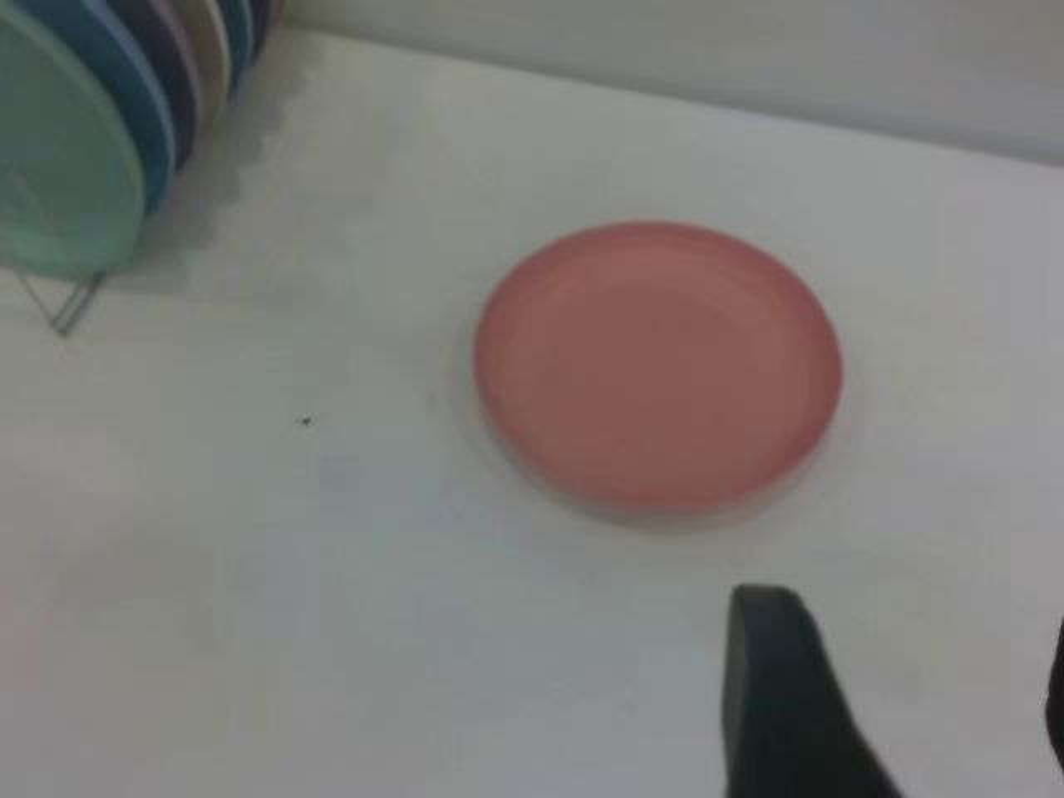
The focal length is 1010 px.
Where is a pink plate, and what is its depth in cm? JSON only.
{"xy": [659, 364], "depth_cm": 57.1}
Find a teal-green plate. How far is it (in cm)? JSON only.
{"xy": [72, 178], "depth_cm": 57.2}
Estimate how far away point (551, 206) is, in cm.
65.5
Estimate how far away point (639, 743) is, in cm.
45.4
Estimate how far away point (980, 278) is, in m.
0.611
